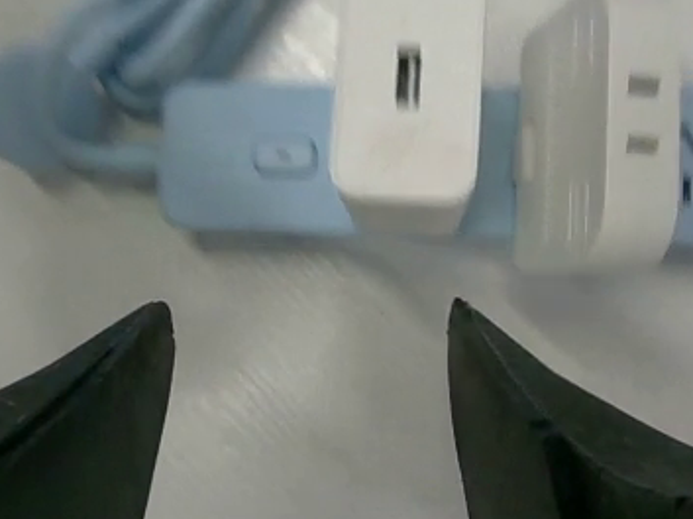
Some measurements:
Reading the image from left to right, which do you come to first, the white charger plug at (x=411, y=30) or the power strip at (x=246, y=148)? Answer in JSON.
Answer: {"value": "the power strip"}
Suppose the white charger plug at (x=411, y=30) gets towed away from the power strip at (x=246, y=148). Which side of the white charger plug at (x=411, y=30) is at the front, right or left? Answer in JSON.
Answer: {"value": "right"}
